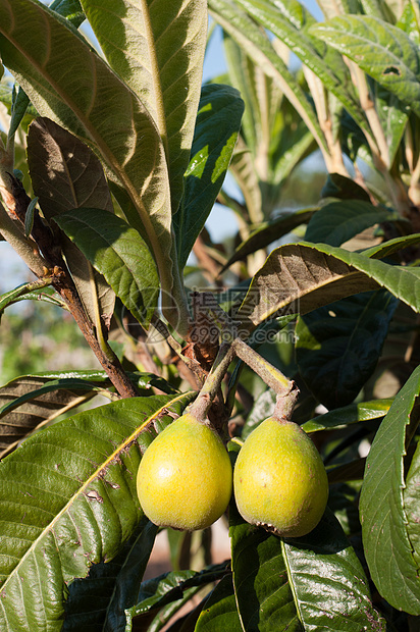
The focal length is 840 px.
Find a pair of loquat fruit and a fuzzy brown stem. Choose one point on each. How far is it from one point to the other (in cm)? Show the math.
Pair of loquat fruit: pixel (255, 480), depth ≈ 30.1 cm
Fuzzy brown stem: pixel (94, 343), depth ≈ 37.2 cm
Offset in the image plane ≈ 8.2 cm
Depth offset = 37.2 - 30.1 = 7.1 cm
Straight-line distance = √(offset in the image plane² + depth offset²) = √(8.2² + 7.1²) = 10.8 cm
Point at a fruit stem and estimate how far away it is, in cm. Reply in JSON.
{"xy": [212, 382], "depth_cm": 33.2}
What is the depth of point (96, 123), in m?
0.329
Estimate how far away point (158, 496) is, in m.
0.301
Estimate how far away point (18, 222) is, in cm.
35.5
